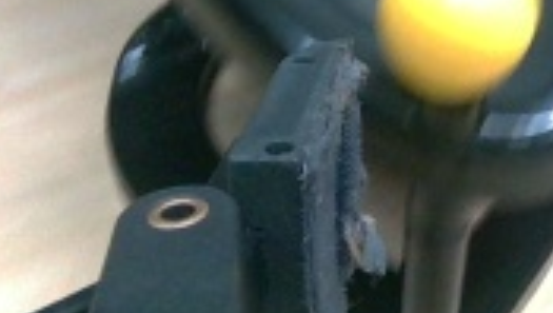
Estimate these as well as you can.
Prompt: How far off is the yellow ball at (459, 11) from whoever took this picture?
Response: 11.6 cm

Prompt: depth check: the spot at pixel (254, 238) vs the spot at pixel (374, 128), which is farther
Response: the spot at pixel (374, 128)

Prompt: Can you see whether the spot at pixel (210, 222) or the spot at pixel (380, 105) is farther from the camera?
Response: the spot at pixel (380, 105)

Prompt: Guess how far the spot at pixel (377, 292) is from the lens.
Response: 23.6 cm

